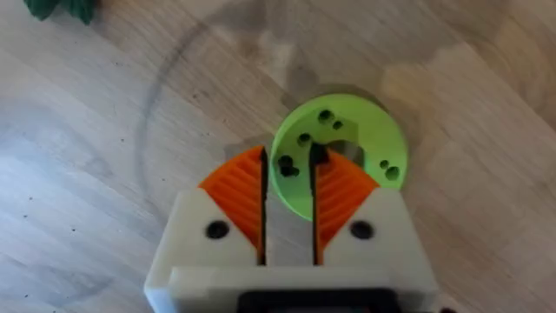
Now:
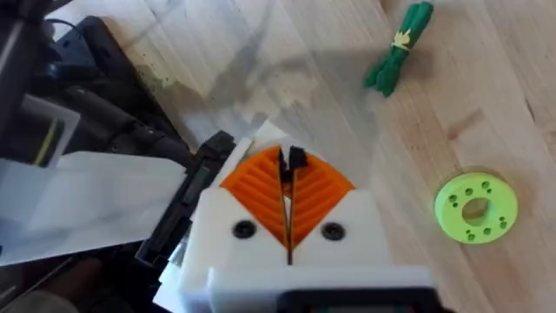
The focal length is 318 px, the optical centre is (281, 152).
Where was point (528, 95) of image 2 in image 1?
out of view
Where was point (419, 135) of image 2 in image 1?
[194, 69]
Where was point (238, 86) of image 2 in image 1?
out of view
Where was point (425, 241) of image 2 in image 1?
[295, 233]
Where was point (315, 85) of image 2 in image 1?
out of view
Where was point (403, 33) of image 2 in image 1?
out of view
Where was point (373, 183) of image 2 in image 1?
[168, 176]
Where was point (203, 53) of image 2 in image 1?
out of view
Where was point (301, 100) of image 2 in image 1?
out of view
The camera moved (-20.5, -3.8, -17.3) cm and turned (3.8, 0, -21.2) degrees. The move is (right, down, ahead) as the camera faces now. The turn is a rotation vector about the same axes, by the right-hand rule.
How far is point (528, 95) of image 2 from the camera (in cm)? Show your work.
Match in image 1: out of view, so can't triangulate
Depth ~ 36.7 cm
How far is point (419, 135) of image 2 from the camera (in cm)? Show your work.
Match in image 1: (194, 69)
Lens distortion: small
Corrected for the turn = (194, 69) rotated by (-3.8, 0, 21.2) degrees = (227, 66)
Shift in x = 227 - 419 = -192 px
Pixels from centre = 227 - 281 = -54 px
Depth = (focal length * move right - pixels from centre * move ahead) / shift = (318 * (-20.5) - (-54) * (-17.3)) / (-192) = (-6519 - 934.2) / (-192) = -7453.2 / (-192) = 38.8 cm
